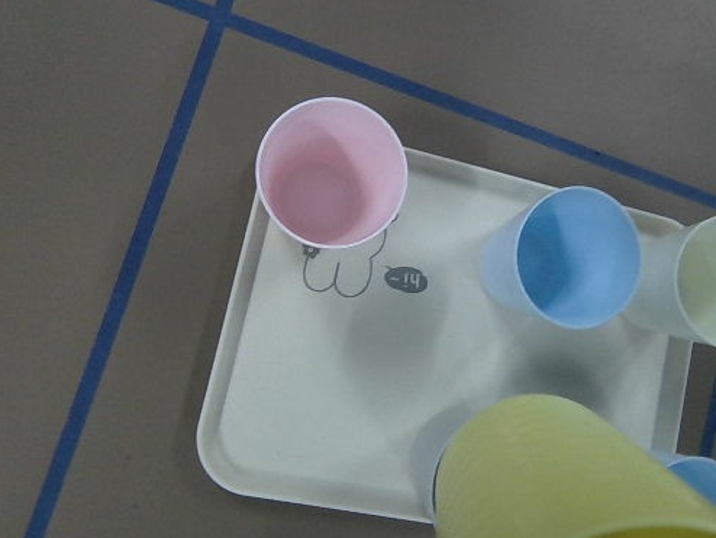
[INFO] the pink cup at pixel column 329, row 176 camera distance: 0.422 m
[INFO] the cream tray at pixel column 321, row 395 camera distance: 0.415 m
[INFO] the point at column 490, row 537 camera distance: 0.149 m
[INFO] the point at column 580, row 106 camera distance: 0.459 m
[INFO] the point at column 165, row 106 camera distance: 0.413 m
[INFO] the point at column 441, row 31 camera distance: 0.446 m
